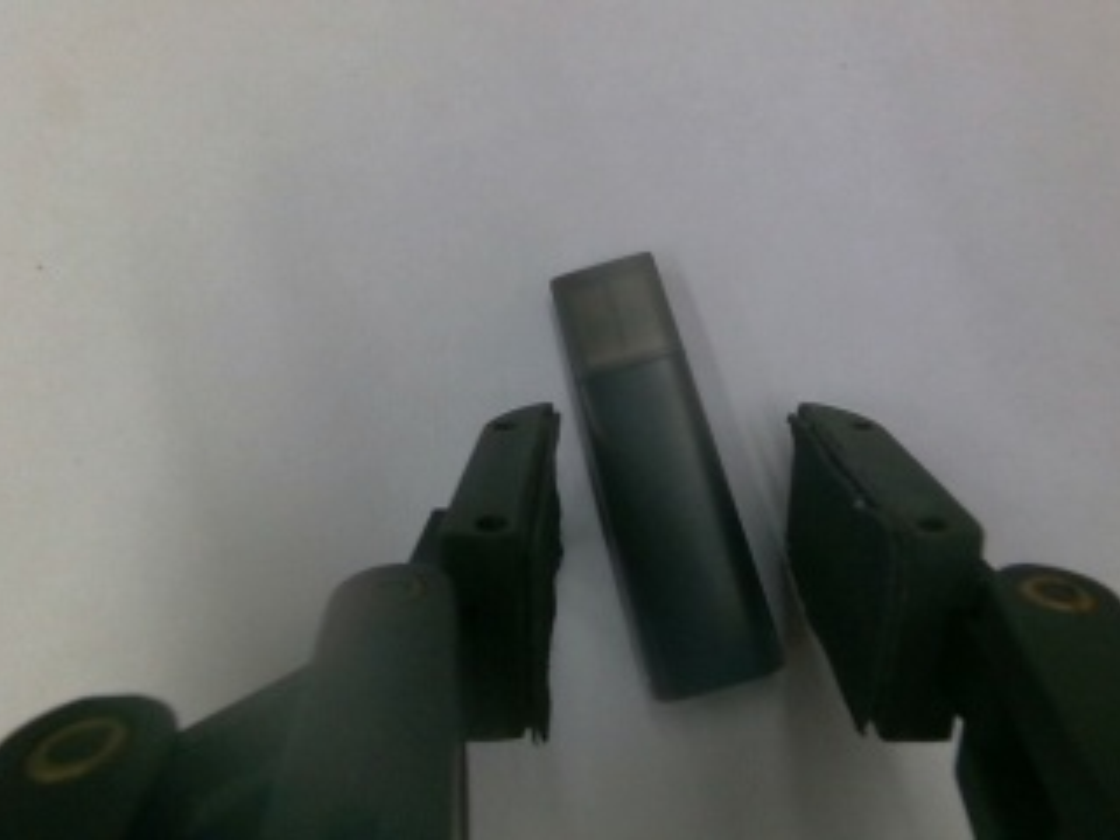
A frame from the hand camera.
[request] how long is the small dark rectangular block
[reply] about 6.1 cm
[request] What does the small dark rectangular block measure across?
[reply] about 1.8 cm
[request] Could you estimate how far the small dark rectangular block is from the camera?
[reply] about 10.5 cm
